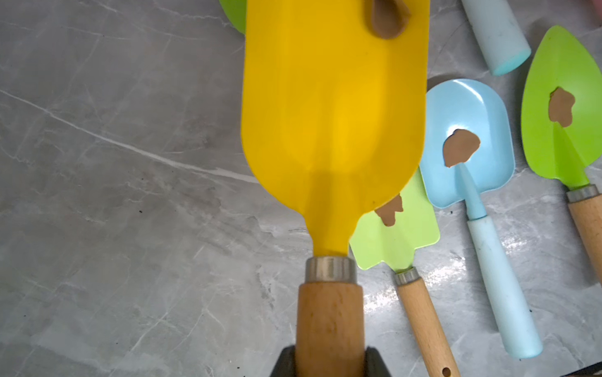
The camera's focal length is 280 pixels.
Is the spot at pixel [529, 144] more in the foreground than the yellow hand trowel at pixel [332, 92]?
nope
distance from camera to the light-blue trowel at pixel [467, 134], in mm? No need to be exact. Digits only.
208
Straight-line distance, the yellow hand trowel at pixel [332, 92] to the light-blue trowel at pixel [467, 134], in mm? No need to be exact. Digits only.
152
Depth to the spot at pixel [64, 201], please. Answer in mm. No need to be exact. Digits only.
260
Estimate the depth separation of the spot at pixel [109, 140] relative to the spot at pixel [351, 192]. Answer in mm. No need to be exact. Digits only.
149
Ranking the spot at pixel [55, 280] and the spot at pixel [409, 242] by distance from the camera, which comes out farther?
spot at pixel [55, 280]
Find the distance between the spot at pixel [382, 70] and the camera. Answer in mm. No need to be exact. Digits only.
109
